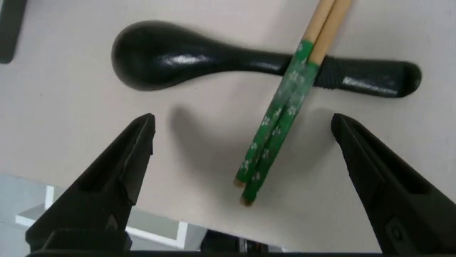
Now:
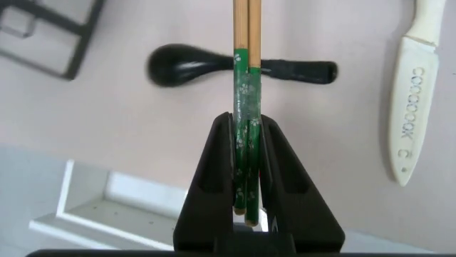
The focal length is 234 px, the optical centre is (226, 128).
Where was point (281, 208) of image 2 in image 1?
on the gripper
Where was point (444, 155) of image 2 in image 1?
out of view
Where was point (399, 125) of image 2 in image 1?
out of view
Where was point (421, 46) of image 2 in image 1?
out of view
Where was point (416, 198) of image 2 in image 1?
out of view
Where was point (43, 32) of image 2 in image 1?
out of view
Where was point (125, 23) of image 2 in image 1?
out of view
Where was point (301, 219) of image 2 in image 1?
on the gripper
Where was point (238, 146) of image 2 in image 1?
on the gripper
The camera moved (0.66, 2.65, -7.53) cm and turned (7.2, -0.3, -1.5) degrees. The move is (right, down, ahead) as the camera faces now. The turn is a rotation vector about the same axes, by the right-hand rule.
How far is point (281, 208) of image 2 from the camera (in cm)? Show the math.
In image 1: it moves with the camera, so can't triangulate
Estimated depth ≈ 7.4 cm
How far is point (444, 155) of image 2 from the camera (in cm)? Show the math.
In image 1: out of view, so can't triangulate
Estimated depth ≈ 20.1 cm
